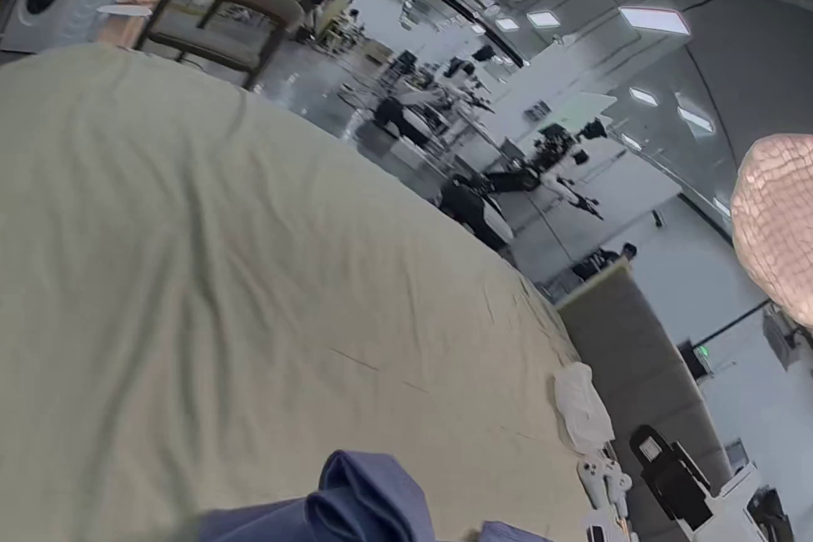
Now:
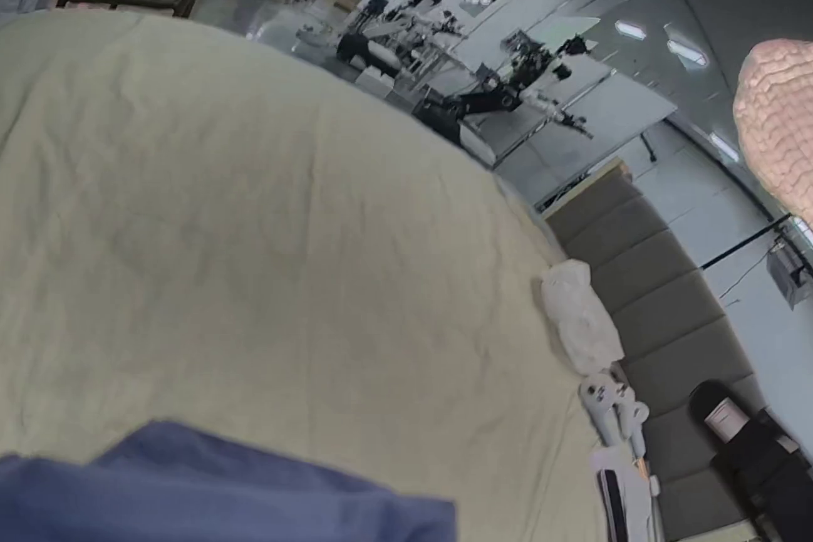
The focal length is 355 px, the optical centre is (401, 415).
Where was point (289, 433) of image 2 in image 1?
[428, 498]
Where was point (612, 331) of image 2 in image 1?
[606, 419]
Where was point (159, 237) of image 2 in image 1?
[345, 367]
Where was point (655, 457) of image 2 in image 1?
[636, 518]
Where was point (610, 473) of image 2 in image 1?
[597, 529]
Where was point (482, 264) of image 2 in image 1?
[514, 371]
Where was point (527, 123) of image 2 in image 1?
[543, 199]
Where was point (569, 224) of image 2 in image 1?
[577, 316]
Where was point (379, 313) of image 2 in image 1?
[461, 421]
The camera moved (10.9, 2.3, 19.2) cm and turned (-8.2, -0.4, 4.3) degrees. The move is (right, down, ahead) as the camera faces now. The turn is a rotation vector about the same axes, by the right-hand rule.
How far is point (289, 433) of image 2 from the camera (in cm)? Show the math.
Same point in image 1: (428, 498)
Lens distortion: small
With the camera's turn undone = (428, 498) rotated by (8.2, 0.4, -4.3) degrees = (434, 444)
Disparity in x = 434 - 289 = 145 px
Pixels from centre = 434 - 401 = 33 px
Depth = (focal length · move right - pixels from centre · move ahead) / disparity = (355 · 10.9 - 33 · 19.2) / 145 = (3869.5 - 633.6) / 145 = 3235.9 / 145 = 22.3 cm
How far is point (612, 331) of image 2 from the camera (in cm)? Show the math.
Same point in image 1: (606, 419)
Lens distortion: too large to triangulate
Depth by eye ≈ 70.3 cm
